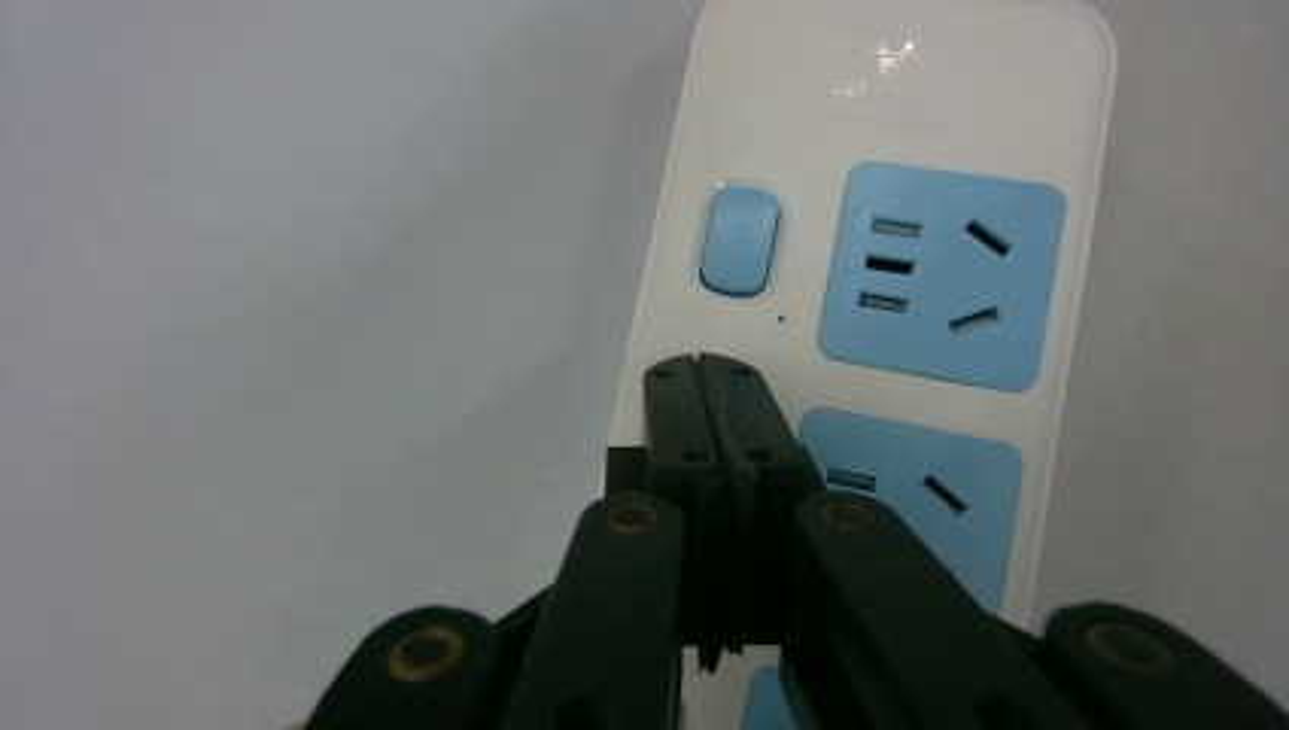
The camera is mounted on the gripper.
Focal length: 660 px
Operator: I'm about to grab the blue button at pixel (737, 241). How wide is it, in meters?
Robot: 0.012 m wide.
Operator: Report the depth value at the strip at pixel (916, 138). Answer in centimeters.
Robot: Around 11.4 cm.
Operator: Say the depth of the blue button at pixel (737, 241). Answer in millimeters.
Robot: Roughly 117 mm.
